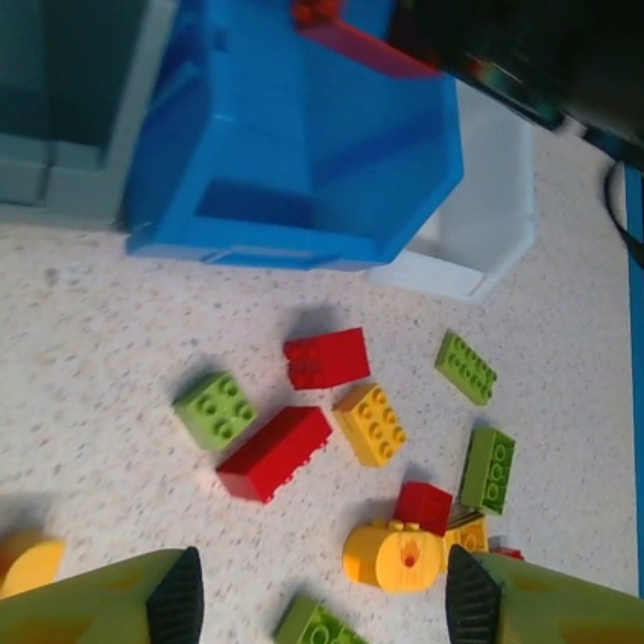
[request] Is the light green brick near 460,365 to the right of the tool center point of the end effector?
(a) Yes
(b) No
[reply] (a)
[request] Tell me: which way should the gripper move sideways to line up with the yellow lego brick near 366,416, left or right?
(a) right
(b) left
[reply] (a)
